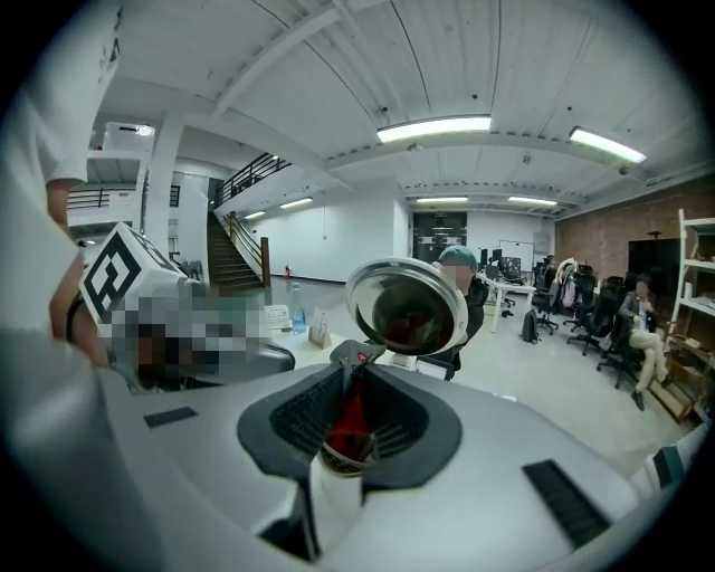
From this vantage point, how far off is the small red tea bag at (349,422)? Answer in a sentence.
The camera sees the small red tea bag at (349,422) at a depth of 9.1cm.
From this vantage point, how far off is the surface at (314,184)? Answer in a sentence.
The camera sees the surface at (314,184) at a depth of 383.7cm.
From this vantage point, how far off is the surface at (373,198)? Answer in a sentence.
The camera sees the surface at (373,198) at a depth of 371.5cm.
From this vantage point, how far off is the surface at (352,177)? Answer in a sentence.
The camera sees the surface at (352,177) at a depth of 348.4cm.
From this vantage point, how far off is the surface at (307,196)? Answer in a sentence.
The camera sees the surface at (307,196) at a depth of 450.4cm.
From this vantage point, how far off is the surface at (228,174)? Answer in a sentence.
The camera sees the surface at (228,174) at a depth of 480.1cm.
